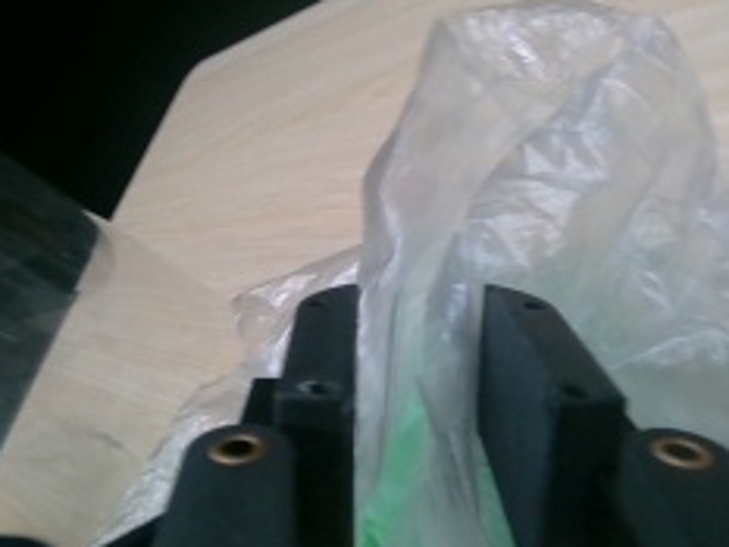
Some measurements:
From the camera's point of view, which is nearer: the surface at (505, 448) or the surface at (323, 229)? The surface at (505, 448) is closer.
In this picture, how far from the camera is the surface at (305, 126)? Estimated at 0.416 m.
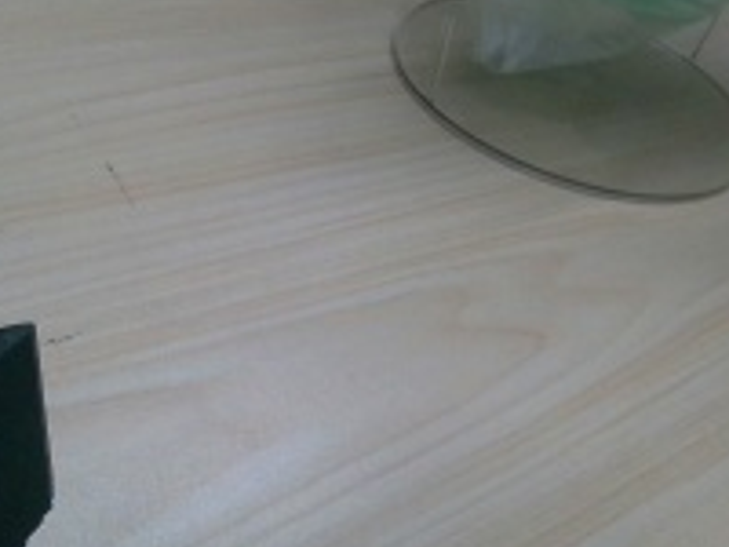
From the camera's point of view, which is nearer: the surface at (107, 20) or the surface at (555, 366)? The surface at (555, 366) is closer.
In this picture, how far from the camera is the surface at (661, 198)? Estimated at 0.265 m.
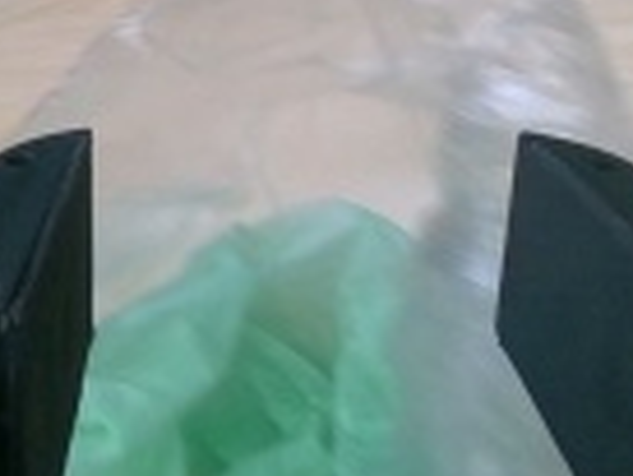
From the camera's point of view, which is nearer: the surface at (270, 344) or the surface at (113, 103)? The surface at (270, 344) is closer.
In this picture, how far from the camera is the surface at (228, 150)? Estimated at 0.341 m.
